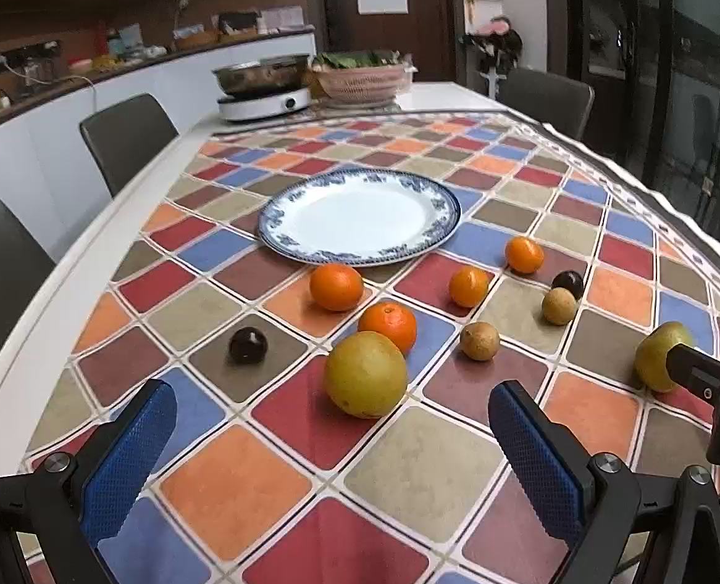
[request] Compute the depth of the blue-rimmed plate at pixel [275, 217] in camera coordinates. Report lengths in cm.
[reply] Roughly 40.5 cm.
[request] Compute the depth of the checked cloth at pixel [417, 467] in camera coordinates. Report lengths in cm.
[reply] Roughly 19.2 cm.
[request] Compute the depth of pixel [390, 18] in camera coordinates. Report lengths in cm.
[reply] Roughly 201.3 cm.
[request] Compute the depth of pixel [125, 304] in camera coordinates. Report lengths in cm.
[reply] Roughly 31.6 cm.
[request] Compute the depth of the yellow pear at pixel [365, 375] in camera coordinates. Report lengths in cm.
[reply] Roughly 19.8 cm.
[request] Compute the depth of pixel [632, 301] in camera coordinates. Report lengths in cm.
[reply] Roughly 27.9 cm.
